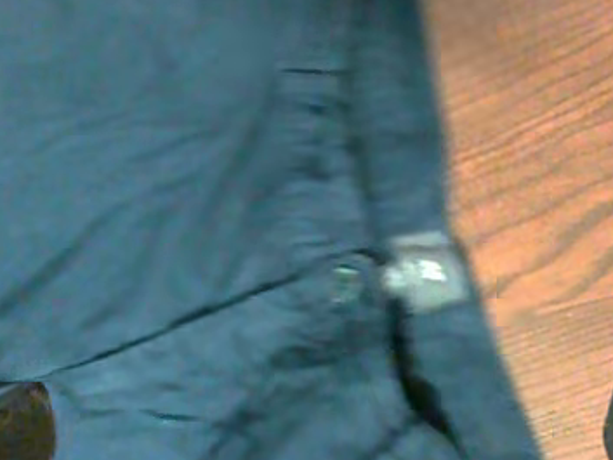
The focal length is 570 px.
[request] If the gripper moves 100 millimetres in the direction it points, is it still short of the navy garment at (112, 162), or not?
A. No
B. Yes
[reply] B
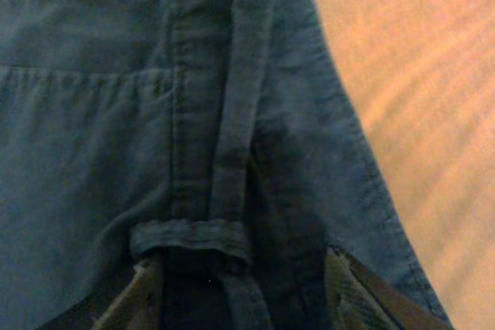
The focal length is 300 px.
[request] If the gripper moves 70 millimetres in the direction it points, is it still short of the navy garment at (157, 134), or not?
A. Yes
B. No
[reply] B
